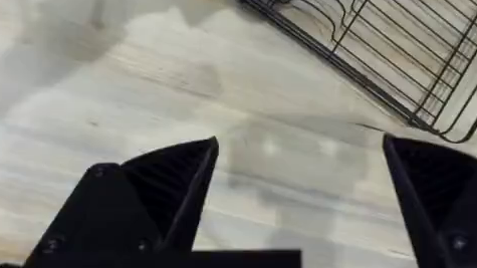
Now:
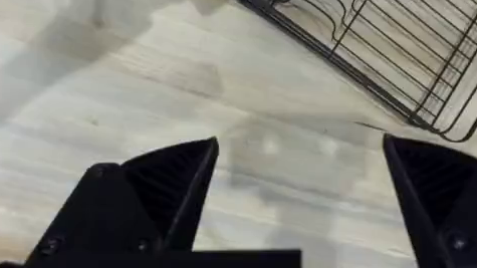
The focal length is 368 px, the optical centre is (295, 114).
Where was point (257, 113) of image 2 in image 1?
[257, 114]
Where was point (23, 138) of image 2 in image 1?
[22, 139]
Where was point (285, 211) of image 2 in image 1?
[285, 212]
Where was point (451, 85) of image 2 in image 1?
[451, 86]
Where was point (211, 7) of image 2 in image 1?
[210, 8]
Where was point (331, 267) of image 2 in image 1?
out of view
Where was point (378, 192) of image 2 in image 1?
[377, 192]
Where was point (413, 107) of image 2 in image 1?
[412, 108]
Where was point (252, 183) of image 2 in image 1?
[252, 184]
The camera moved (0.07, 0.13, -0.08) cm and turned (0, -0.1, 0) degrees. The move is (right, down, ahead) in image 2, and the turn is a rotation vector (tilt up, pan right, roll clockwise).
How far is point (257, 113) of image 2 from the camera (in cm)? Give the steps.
Match in image 1: (257, 114)
Lens distortion: small
Corrected for the turn = (257, 114) rotated by (0, 0.1, 0) degrees = (258, 114)
Shift in x = 258 − 257 = 1 px, too small to triangulate
Depth ≈ 52.4 cm
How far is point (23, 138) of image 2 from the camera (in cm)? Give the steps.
Match in image 1: (22, 139)
Lens distortion: small
Corrected for the turn = (22, 139) rotated by (0, 0.1, 0) degrees = (23, 139)
Shift in y = 139 − 138 = 1 px, too small to triangulate
Depth ≈ 46.9 cm
